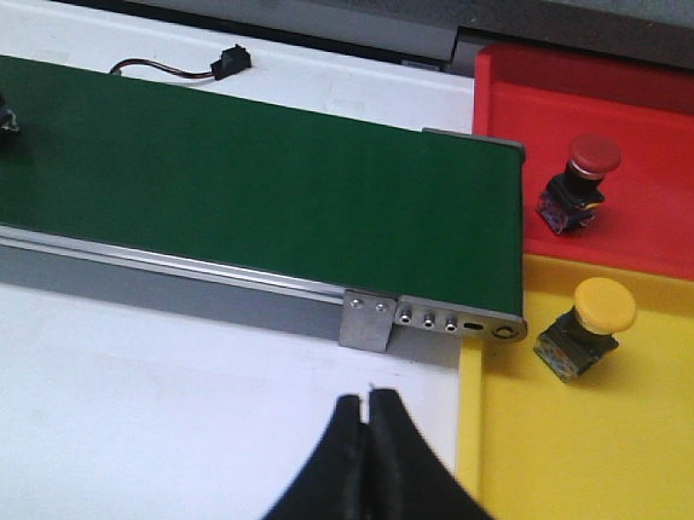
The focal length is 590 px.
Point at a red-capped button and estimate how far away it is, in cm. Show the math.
Position in the image: (596, 154)
Edges: (570, 153), (619, 153)
Size in the image = 619 - 570 = 49 px
Actual size ≈ 3.5 cm
Distance from the camera = focal length · actual size / size in the image = 590 · 3.5 / 49 = 42.1 cm
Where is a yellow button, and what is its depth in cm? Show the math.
Position in the image: (606, 307)
Edges: (598, 277), (612, 332)
Size in the image = √((612 - 598)² + (332 - 277)²) = 57 px
Actual size ≈ 3.6 cm
Distance from the camera = focal length · actual size / size in the image = 590 · 3.6 / 57 = 37.3 cm
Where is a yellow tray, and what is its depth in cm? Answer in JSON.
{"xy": [617, 471], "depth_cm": 38.1}
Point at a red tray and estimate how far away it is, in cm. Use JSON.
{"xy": [676, 212], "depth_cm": 51.6}
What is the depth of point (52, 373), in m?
0.387
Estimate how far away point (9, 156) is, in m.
0.392
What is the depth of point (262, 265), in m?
0.364
